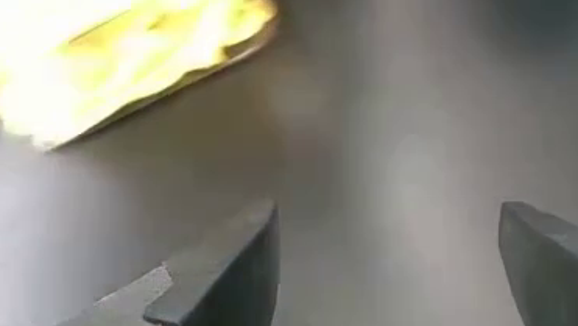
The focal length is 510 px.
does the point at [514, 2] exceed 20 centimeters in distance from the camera Yep
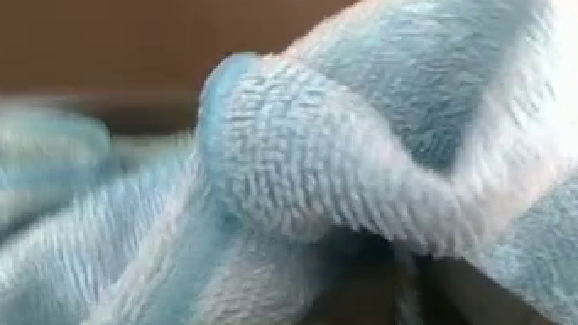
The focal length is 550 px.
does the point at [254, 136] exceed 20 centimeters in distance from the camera Nope
